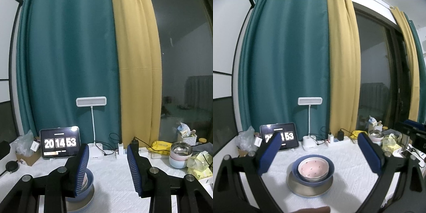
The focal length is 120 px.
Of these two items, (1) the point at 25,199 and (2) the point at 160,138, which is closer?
(1) the point at 25,199

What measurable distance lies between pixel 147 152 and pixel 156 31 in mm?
665

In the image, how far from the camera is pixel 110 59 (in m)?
0.652

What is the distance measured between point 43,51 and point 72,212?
2.637 ft

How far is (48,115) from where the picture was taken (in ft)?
2.382

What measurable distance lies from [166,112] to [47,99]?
0.859 metres

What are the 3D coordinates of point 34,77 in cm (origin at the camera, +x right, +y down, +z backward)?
(-44.1, -18.3, -65.3)

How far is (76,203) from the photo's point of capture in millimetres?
310

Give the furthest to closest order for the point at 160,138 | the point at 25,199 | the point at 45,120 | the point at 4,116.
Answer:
the point at 160,138, the point at 45,120, the point at 4,116, the point at 25,199

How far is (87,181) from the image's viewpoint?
0.341 meters

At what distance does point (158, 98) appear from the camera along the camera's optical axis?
611 millimetres

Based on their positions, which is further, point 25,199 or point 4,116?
point 4,116

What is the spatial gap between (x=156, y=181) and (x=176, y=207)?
1.337 ft

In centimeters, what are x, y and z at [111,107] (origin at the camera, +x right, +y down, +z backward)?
(3.1, 0.7, -70.9)

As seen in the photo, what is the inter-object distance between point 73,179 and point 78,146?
0.655 meters

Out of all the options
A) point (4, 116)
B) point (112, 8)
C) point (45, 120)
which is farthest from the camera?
point (45, 120)

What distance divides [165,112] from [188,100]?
28.0cm

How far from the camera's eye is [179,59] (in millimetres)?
814

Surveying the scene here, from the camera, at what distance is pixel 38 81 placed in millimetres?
664

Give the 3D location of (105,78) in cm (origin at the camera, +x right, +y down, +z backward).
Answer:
(-0.2, -15.9, -67.9)

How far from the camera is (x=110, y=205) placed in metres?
0.331

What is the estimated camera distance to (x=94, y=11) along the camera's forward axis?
57.3 cm

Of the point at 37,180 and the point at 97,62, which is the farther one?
the point at 97,62
